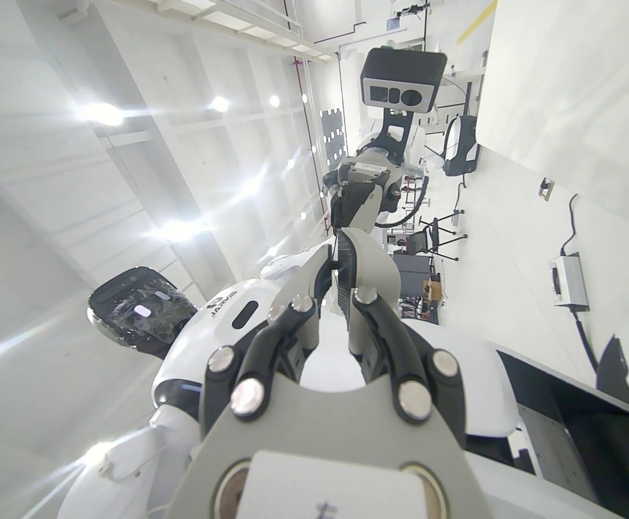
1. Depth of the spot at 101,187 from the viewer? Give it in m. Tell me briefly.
The distance between the lens and the spot at 101,187 is 3.106 meters.
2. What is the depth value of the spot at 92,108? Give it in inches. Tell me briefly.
Relative to the camera, the spot at 92,108 sits at a depth of 121.9 inches.
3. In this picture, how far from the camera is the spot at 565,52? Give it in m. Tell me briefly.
The spot at 565,52 appears at a camera distance of 0.256 meters.
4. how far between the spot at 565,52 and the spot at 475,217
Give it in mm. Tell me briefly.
The spot at 565,52 and the spot at 475,217 sit about 2775 millimeters from each other.
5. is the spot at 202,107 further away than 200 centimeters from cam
Yes
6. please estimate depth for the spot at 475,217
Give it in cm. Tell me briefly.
Relative to the camera, the spot at 475,217 sits at a depth of 262.9 centimeters.
